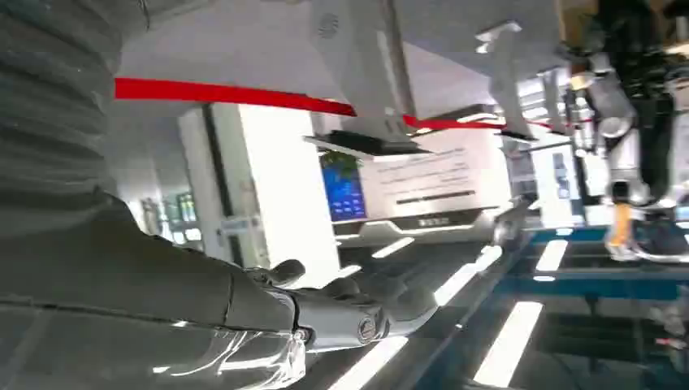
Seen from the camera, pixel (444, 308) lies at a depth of three hundred eighty-five centimetres.
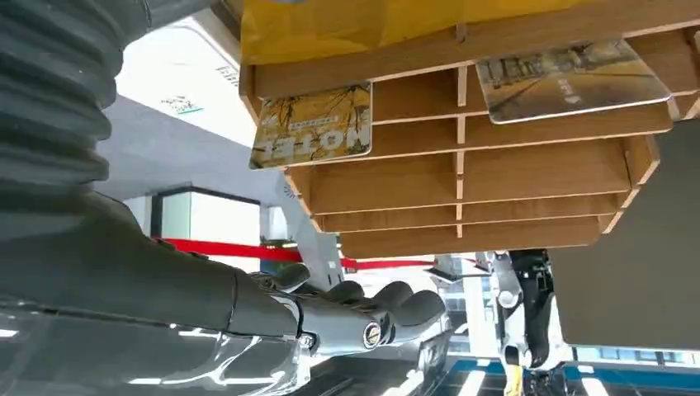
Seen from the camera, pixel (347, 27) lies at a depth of sixteen centimetres.
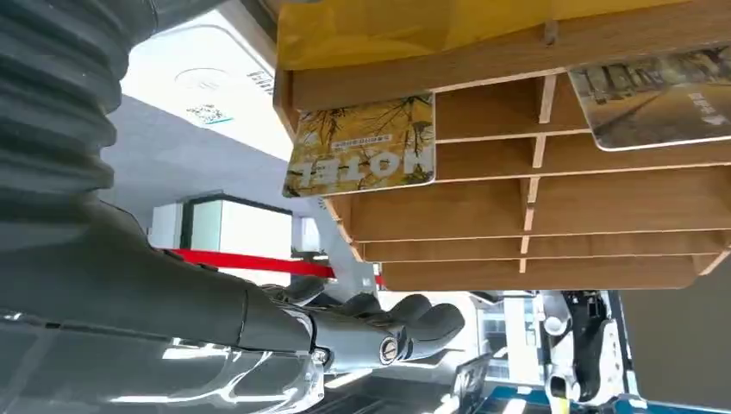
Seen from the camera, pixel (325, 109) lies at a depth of fifteen centimetres.
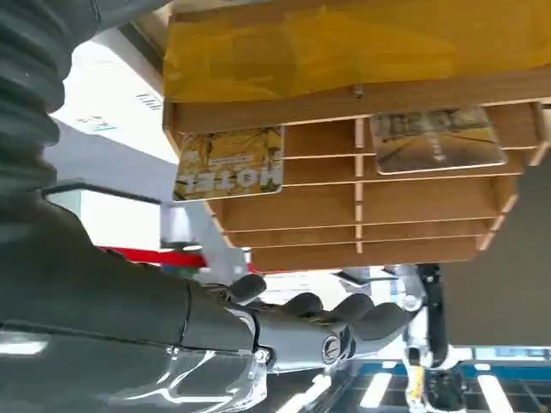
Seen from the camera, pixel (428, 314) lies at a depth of one hundred eighty-nine centimetres.
